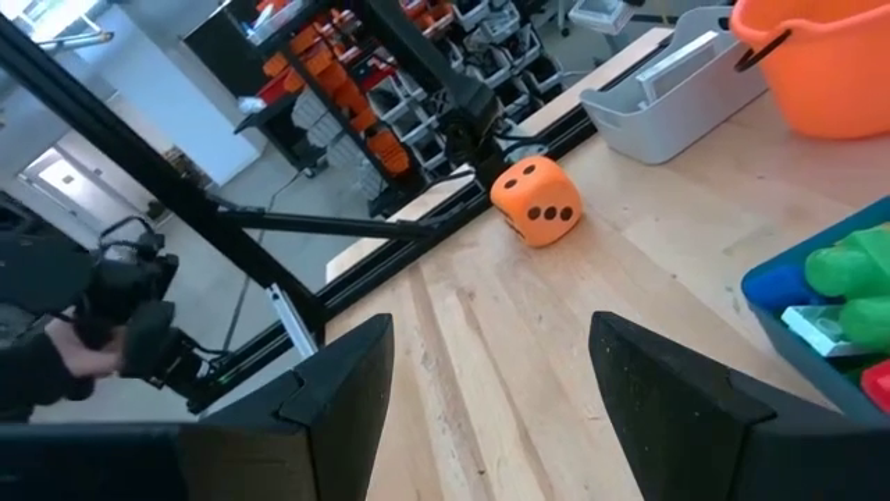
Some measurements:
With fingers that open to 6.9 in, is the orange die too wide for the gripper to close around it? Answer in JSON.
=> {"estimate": false}
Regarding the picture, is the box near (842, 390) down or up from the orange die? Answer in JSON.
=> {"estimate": "down"}
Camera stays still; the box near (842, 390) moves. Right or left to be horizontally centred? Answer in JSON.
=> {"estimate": "left"}
